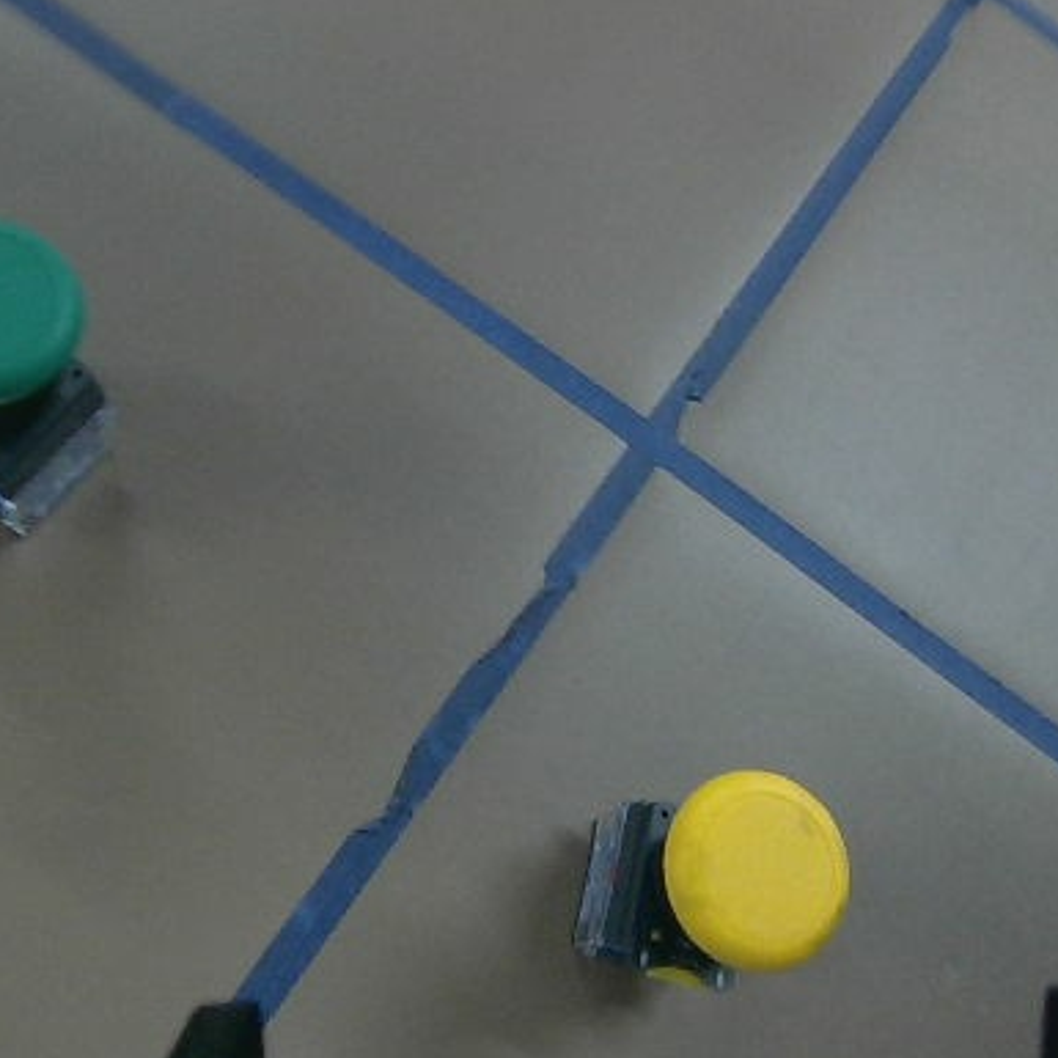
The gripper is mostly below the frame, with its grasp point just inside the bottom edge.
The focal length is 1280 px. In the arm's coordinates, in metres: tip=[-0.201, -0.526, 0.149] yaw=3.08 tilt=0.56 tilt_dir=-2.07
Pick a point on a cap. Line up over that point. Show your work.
Cap: pixel (754, 847)
Going straight down, the gripper lands at: (440, 1054)
Error right in the image ≈ 0.046 m
Error up in the image ≈ 0.034 m
Image right, in the arm's axes = (cos(yaw), sin(yaw)) = (cos(3.08), sin(3.08)) = (-0.998, 0.062)
Image up, in the arm's axes = (-sin(yaw), cos(yaw)) = (-0.062, -0.998)
Move = error right × image right + error up × image up = 0.046 × (-0.998, 0.062) + 0.034 × (-0.062, -0.998) = (-0.048, -0.031) m
Target = tip + move = (-0.201, -0.526) + (-0.048, -0.031) = (-0.249, -0.557) m
Length of the move = √((-0.048)² + (-0.031)²) = 0.057 m
Lined up before the move (within 0.02 m)? 0.057 ≥ 0.02, so no
